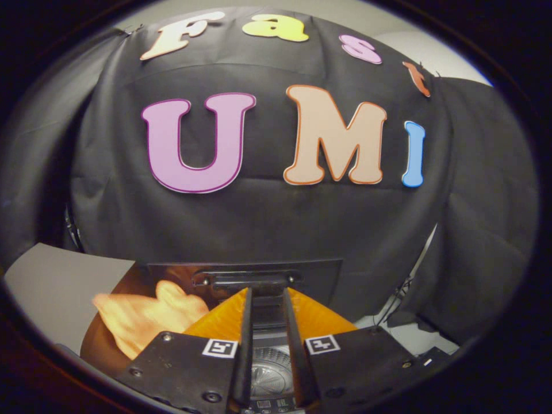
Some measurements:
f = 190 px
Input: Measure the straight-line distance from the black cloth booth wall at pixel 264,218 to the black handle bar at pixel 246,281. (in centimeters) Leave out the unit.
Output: 25.4
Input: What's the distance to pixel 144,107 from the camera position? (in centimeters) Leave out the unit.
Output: 35.3
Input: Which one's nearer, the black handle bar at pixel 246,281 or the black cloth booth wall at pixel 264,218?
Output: black handle bar
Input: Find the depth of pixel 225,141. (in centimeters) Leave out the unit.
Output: 41.4
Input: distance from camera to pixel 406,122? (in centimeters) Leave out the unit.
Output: 48.2
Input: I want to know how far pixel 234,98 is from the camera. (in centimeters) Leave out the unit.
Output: 37.8
